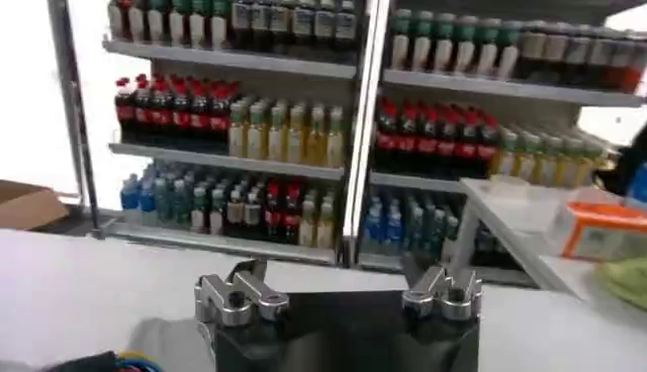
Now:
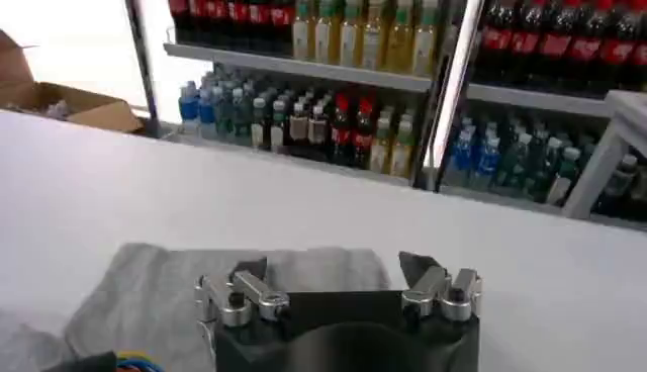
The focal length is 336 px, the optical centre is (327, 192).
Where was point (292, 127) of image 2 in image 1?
[230, 212]
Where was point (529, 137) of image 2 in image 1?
[421, 210]
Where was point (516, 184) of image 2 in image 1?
[417, 247]
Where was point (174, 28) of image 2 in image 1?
[119, 130]
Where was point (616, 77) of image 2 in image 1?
[470, 167]
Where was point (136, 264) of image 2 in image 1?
[151, 329]
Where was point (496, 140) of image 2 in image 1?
[399, 214]
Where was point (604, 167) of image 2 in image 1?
[469, 232]
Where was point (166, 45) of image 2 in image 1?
[111, 145]
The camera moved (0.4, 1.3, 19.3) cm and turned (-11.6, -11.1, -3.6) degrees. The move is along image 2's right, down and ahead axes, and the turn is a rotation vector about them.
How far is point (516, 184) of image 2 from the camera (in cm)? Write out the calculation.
In image 1: (417, 247)
Lens distortion: small
Corrected for the turn = (417, 247) rotated by (11.6, 11.1, 3.6) degrees = (488, 188)
Parallax in x = 488 - 516 = -28 px
Pixels from centre = 488 - 327 = 161 px
Depth = (focal length * move right - pixels from centre * move ahead) / parallax = (336 * 0.4 - 161 * 19.3) / (-28) = (134.4 - 3107.3) / (-28) = -2972.9 / (-28) = 106.2 cm
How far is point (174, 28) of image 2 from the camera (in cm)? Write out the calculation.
In image 1: (119, 130)
Lens distortion: small
Corrected for the turn = (119, 130) rotated by (11.6, 11.1, 3.6) degrees = (197, 55)
Parallax in y = 55 - 28 = 27 px
Pixels from centre = 55 - 192 = -137 px
Depth = (focal length * move down - pixels from centre * move ahead) / parallax = (336 * 1.3 - (-137) * 19.3) / 27 = (436.8 - (-2644.1)) / 27 = 3080.9 / 27 = 114.1 cm
